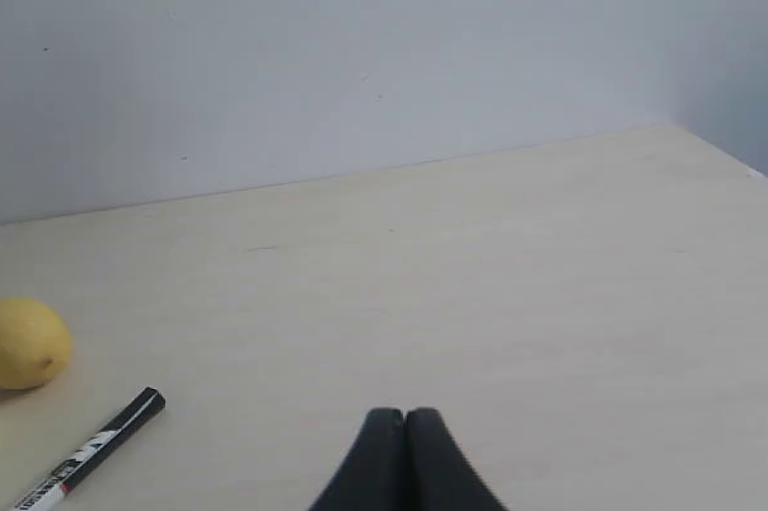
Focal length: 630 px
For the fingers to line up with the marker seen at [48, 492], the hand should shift 7 inches to the left.
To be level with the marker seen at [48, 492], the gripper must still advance 7 inches.
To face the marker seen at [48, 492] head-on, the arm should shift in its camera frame down.
